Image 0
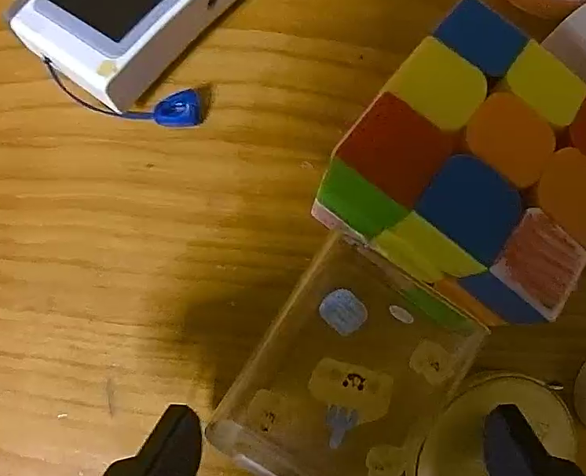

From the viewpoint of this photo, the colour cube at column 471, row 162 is 8.8 cm away.
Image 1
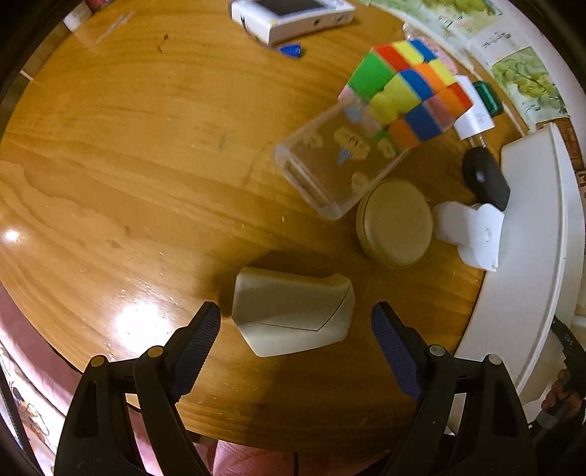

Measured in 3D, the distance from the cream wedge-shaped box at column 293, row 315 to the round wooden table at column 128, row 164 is 13.4 cm.
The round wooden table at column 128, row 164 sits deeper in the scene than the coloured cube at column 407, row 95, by 2.8 cm.
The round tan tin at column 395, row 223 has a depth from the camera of 11.8 cm.
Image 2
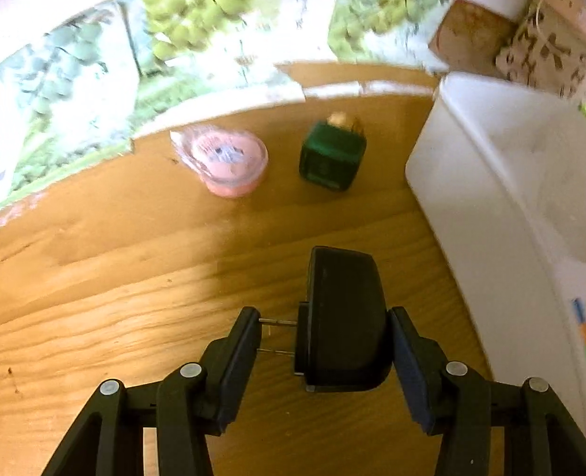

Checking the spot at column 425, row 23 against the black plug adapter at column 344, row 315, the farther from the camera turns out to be the spot at column 425, row 23.
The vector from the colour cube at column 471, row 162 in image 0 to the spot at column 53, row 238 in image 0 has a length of 12.1 cm.
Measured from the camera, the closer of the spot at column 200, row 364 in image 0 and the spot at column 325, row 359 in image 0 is the spot at column 325, row 359 in image 0.
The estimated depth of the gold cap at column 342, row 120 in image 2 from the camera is 18.5 cm.
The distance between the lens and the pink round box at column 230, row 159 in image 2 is 18.1 cm.
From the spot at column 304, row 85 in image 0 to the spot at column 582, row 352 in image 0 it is 12.6 cm.
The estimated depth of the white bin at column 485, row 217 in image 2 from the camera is 13.3 cm.
